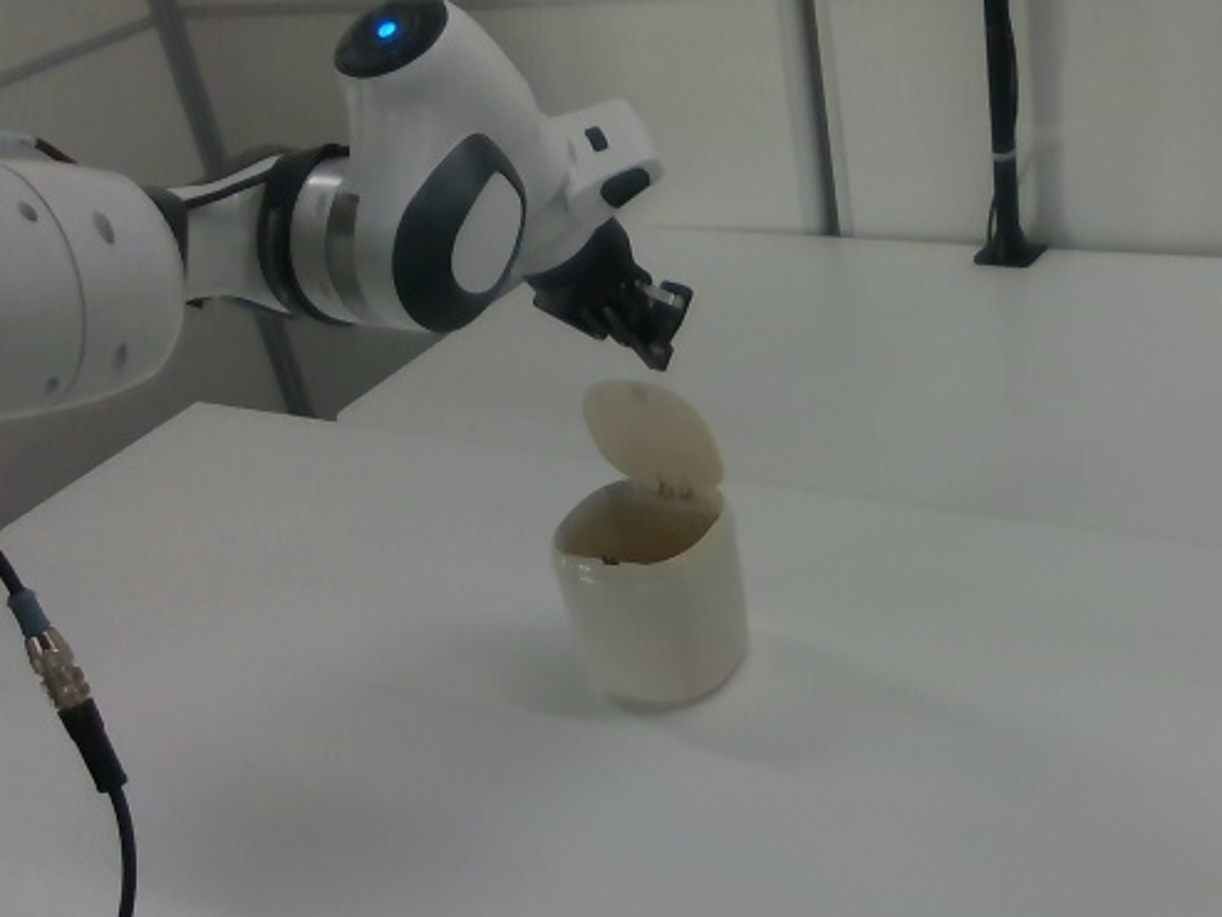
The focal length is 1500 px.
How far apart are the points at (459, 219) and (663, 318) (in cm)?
23.2
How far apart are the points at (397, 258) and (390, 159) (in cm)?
5.5
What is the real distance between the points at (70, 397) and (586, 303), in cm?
40.8
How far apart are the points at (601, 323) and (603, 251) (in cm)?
9.2
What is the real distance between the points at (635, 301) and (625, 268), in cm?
2.8
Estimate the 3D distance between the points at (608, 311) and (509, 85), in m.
0.203
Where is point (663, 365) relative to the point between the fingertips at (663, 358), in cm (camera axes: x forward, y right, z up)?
-1.1, 0.1, -0.7
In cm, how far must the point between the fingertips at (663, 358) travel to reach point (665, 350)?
2.5
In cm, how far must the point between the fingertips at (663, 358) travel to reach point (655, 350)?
2.6
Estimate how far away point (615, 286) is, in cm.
102.2
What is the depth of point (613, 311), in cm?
105.0
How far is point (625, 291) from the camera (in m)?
1.034
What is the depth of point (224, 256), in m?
0.860
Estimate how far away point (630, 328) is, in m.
1.076
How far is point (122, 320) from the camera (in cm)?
65.9
